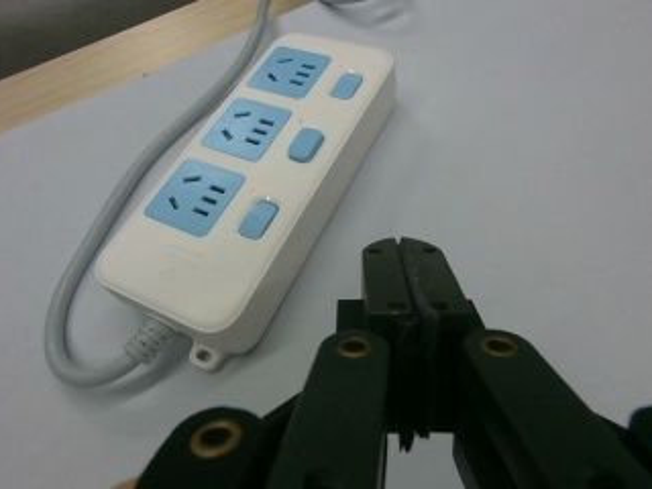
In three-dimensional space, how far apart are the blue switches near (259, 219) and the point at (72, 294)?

10.2 cm.

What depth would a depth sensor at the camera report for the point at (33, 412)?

19.1 cm.

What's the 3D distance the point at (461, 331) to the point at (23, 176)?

27.6 cm.

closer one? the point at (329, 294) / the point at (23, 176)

The point at (329, 294).

